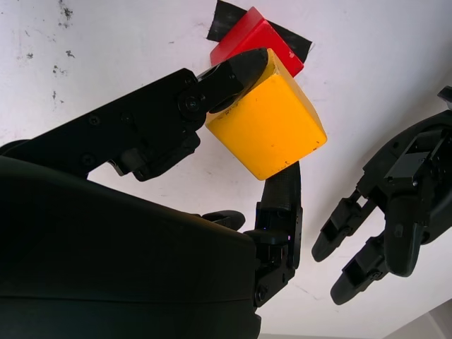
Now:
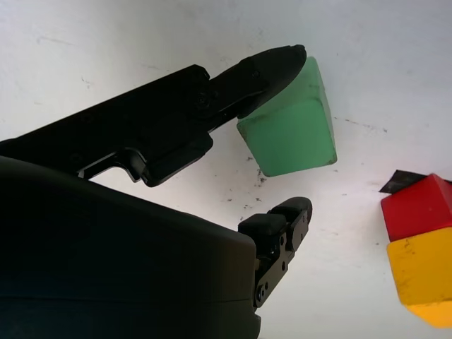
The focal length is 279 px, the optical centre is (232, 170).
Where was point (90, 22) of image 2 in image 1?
out of view
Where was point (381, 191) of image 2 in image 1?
[208, 37]
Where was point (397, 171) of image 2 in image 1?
[219, 2]
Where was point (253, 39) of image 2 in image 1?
out of view
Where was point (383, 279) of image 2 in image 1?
[233, 188]
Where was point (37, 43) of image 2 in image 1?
out of view
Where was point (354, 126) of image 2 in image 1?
out of view
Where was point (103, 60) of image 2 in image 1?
out of view
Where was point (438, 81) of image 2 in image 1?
out of view
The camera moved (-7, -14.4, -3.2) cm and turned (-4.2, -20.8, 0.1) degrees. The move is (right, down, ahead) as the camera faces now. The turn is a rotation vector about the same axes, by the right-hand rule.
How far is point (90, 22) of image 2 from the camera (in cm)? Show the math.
Match in image 1: out of view, so can't triangulate
Depth by eye ≈ 18.0 cm
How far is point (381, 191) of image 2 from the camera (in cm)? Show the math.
Match in image 1: (208, 37)
Lens distortion: small
Without the rotation = (208, 37) rotated by (4.2, 20.8, -0.1) degrees = (312, 5)
Shift in y = 5 - 191 = -186 px
Pixels from centre = 5 - 170 = -165 px
Depth = (focal length × move down - pixels from centre × move ahead) / shift = (279 × (-14.4) - (-165) × (-3.2)) / (-186) = (-4017.6 - 528) / (-186) = -4545.6 / (-186) = 24.4 cm
